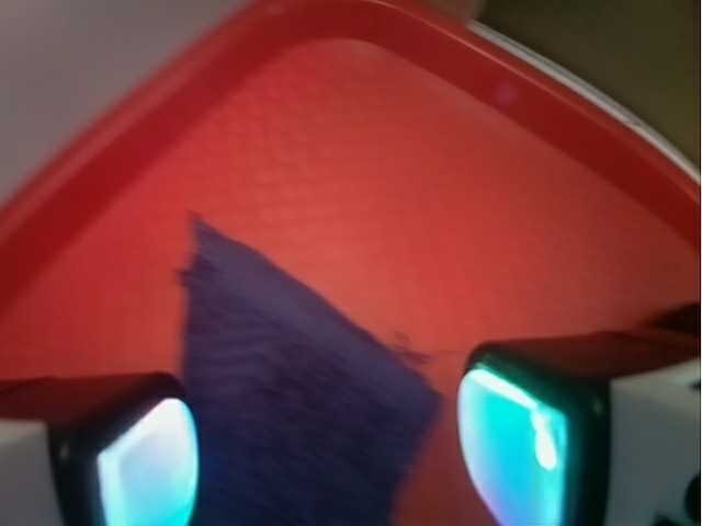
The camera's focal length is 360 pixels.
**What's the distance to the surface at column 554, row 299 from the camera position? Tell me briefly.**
Depth: 131 millimeters.

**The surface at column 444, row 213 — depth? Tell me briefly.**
The surface at column 444, row 213 sits about 138 millimeters away.

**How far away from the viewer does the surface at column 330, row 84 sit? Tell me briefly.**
Looks like 154 millimeters.

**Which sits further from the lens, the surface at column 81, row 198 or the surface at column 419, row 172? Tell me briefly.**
The surface at column 419, row 172, I'd say.

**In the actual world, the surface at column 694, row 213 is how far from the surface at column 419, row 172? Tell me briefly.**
approx 121 millimeters

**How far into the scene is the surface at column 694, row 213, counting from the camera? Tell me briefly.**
Roughly 137 millimeters.

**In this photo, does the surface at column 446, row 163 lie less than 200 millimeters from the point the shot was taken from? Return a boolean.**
true

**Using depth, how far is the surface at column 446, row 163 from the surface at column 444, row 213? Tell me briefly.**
Around 23 millimeters.

